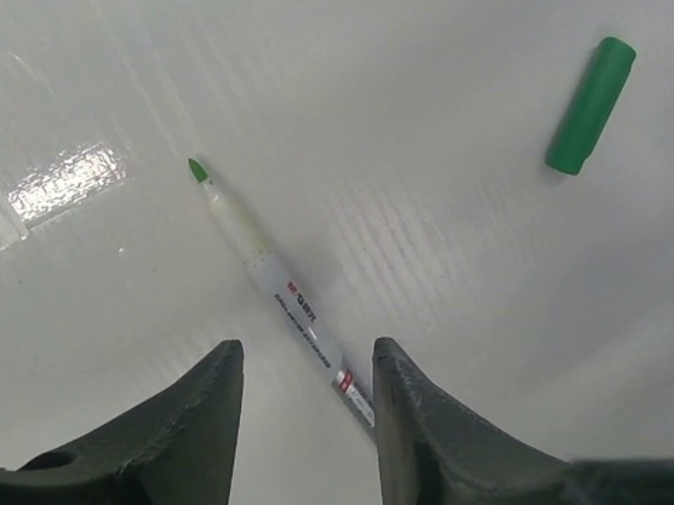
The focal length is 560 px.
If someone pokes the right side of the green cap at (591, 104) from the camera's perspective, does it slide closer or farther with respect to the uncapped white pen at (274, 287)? Closer
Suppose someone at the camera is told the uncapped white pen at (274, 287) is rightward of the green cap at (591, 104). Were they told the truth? No
